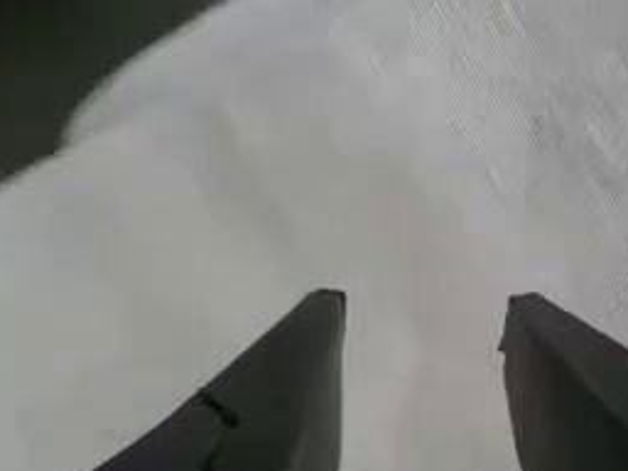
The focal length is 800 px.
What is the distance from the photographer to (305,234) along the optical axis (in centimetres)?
15.1

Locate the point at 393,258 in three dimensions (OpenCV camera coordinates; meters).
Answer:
(0.015, 0.004, 0.148)

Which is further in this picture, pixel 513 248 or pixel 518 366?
pixel 513 248

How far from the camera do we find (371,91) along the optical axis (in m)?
0.146

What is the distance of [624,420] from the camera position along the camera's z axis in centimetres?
6.7

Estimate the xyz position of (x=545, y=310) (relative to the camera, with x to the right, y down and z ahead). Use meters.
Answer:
(0.028, 0.009, 0.097)

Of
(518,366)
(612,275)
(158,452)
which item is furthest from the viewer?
(612,275)

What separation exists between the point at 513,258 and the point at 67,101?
3.55 inches

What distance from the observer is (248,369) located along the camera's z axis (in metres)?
0.083

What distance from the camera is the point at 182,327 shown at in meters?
0.157

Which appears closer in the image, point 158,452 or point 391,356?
point 158,452

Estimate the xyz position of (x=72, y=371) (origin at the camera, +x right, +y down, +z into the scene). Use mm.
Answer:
(-48, 27, 165)

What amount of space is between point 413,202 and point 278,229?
2.6 cm

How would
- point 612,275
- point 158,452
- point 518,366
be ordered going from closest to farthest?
point 158,452
point 518,366
point 612,275

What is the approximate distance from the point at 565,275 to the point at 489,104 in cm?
3.4

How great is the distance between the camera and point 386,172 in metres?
0.147

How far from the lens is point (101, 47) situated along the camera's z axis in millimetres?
154

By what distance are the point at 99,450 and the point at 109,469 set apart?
0.105m

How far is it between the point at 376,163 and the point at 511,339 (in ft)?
0.189

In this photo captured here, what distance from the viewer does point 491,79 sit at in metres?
0.141

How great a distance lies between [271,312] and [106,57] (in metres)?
0.058

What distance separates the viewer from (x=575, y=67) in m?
0.138

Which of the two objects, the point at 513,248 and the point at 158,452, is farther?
the point at 513,248
